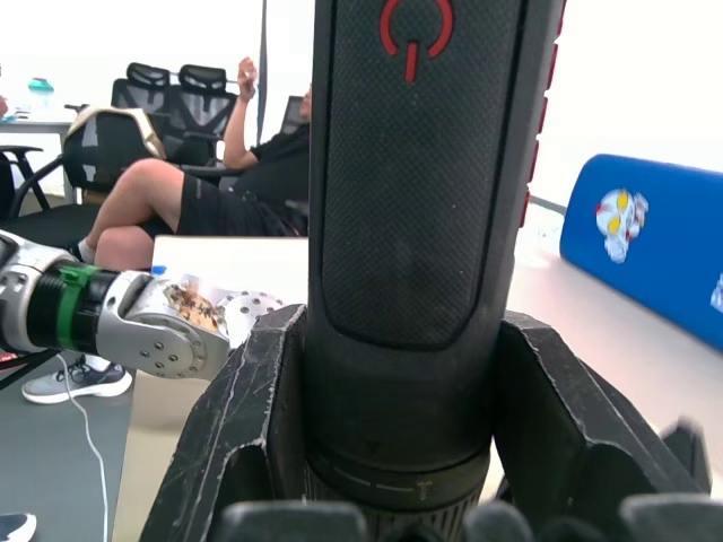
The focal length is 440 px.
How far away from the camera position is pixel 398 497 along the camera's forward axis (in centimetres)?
7.5

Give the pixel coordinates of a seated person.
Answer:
(192,180)

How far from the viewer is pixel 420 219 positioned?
6.1cm

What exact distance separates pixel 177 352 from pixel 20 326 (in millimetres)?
90

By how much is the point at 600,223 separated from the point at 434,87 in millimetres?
708

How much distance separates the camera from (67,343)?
25.8 cm

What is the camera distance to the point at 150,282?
27.3 cm

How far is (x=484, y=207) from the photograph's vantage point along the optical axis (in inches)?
2.41

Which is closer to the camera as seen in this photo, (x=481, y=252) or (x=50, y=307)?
(x=481, y=252)

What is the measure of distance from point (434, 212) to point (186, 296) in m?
0.235

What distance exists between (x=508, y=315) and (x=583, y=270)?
69.7 centimetres

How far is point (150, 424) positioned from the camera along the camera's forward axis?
0.978 ft

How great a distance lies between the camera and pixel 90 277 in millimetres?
264

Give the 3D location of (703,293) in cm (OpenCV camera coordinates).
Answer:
(39.4, 3.1, 51.2)

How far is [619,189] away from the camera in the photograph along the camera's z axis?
2.117 feet

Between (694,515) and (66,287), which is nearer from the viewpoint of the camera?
(694,515)

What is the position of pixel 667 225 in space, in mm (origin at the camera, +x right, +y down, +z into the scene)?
(390, -53, 567)

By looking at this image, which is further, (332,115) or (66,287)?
(66,287)
